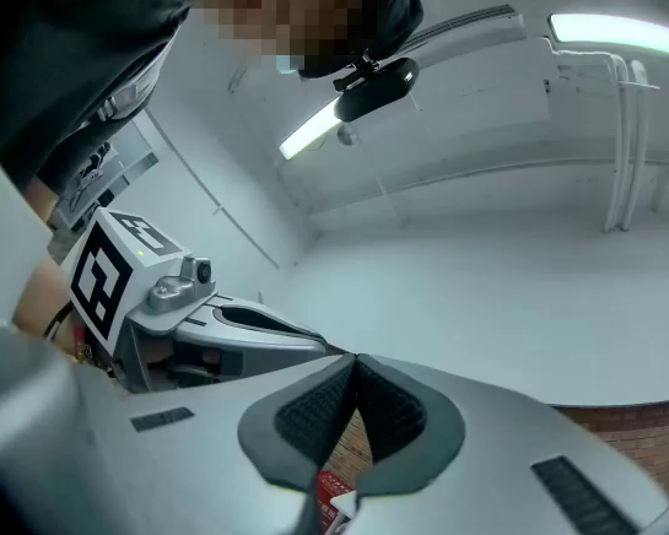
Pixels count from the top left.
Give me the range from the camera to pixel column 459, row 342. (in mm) The depth is 994 millimeters.
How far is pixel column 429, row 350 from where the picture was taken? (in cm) It's roughly 109.3 centimeters from the lens.
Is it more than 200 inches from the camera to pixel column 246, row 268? no
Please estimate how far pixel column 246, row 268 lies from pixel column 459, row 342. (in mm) That's roughly 2713 millimeters.
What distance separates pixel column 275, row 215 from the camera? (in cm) That's 293.4 centimeters.
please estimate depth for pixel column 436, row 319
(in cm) Depth: 120.4 centimeters.
